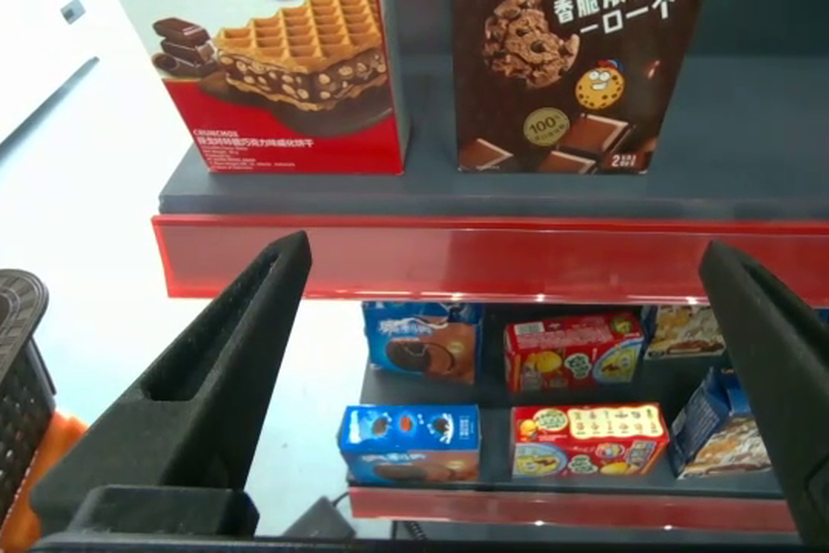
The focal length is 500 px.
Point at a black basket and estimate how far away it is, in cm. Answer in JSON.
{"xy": [5, 369], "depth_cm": 24.4}
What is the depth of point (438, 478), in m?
0.509
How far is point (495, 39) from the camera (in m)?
0.193
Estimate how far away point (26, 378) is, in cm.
27.8
